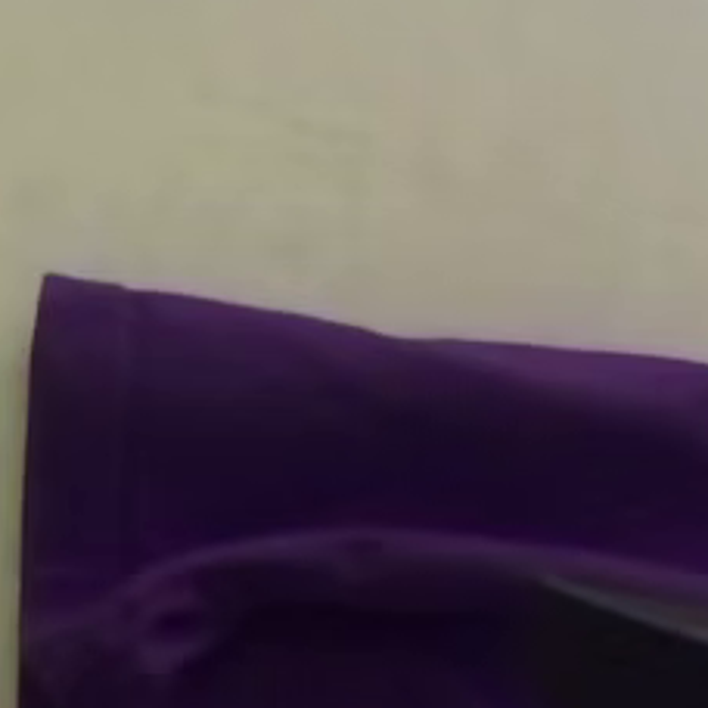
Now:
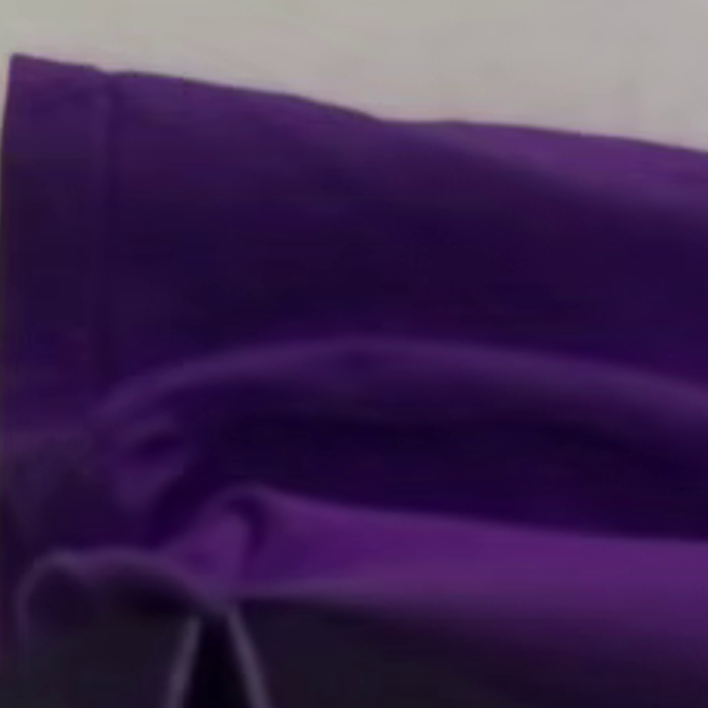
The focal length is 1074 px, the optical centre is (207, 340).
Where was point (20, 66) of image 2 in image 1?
[51, 284]
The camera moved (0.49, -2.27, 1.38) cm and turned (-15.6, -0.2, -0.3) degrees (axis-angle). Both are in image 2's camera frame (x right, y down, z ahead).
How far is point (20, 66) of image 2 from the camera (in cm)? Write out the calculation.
Same point in image 1: (51, 284)
Lens distortion: too large to triangulate
Depth by eye ≈ 22.1 cm
